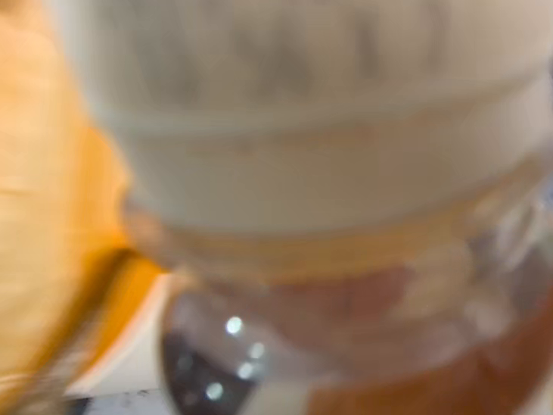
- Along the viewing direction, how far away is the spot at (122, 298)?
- Close to 19.3 cm.
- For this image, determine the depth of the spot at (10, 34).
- It's roughly 36.7 cm from the lens.
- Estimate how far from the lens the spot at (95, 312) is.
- 19.4 cm from the camera.
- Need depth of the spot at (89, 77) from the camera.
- Roughly 5.6 cm.
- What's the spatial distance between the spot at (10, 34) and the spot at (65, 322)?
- Roughly 24.0 cm.
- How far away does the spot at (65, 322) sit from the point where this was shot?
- That's 18.2 cm.
